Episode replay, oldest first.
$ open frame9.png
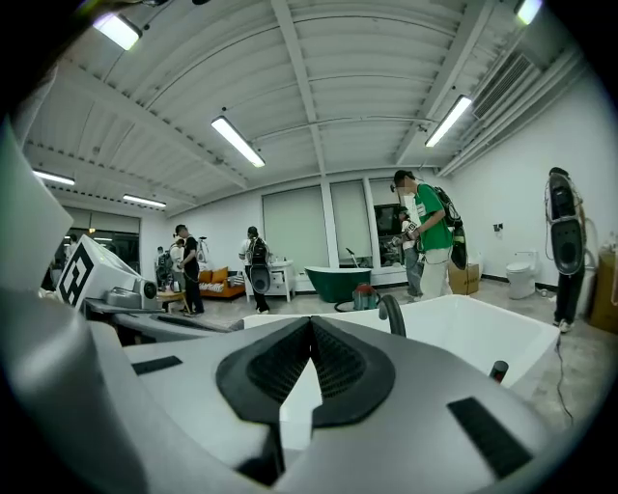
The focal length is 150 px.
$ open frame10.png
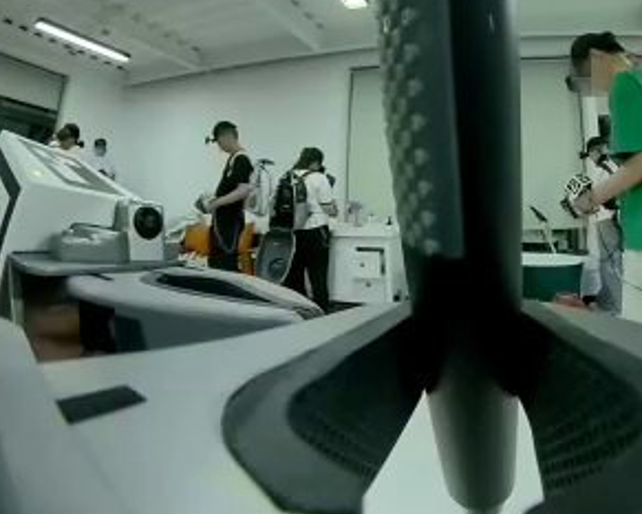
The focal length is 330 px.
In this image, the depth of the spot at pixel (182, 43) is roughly 409 centimetres.
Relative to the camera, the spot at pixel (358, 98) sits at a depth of 361 centimetres.
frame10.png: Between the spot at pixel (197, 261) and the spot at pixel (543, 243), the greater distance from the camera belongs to the spot at pixel (197, 261).
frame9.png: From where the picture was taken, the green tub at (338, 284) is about 260 centimetres away.
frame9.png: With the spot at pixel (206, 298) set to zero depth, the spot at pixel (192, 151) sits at -145 centimetres.
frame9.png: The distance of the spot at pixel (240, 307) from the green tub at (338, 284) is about 203 centimetres.
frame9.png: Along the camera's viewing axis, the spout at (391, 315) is 22 centimetres out.
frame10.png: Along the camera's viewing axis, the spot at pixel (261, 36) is 370 centimetres out.
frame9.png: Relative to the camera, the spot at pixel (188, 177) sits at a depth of 267 centimetres.
